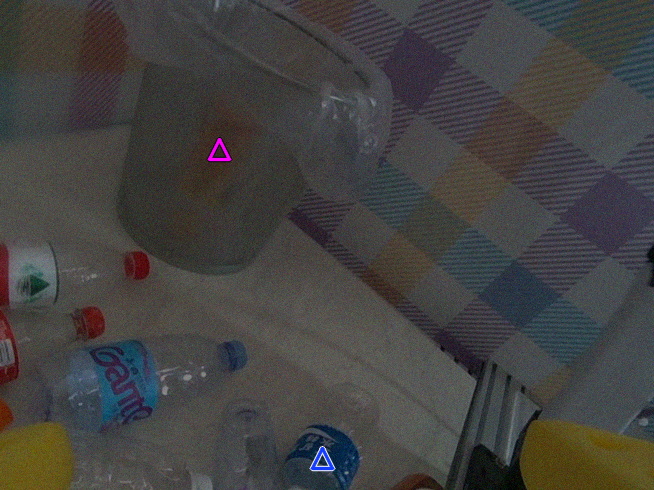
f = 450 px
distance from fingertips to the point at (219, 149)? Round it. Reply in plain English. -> Straight-line range from the fingertips to the point at (219, 149): 41 cm.
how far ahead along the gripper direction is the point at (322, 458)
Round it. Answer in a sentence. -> The forward offset of the point at (322, 458) from the gripper's fingertips along the approach axis is 22 cm.
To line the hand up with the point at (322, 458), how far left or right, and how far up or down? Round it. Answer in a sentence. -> The planar move that aligns the end effector with the point at (322, 458) is 3 cm to the right and 25 cm down.
